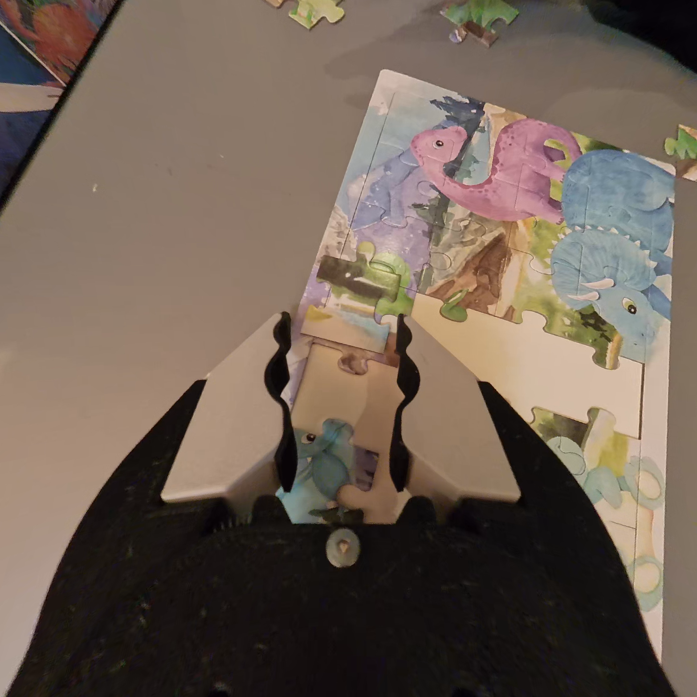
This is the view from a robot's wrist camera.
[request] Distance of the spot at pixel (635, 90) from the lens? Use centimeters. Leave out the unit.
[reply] 22
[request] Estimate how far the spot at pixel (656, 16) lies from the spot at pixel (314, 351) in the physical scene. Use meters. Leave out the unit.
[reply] 0.35
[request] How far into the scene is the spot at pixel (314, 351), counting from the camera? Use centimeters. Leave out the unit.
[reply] 15
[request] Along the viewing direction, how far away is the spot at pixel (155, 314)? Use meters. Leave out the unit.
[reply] 0.15
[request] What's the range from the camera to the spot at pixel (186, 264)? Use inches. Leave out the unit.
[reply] 6
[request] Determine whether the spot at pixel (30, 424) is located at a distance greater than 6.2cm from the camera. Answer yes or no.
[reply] Yes.
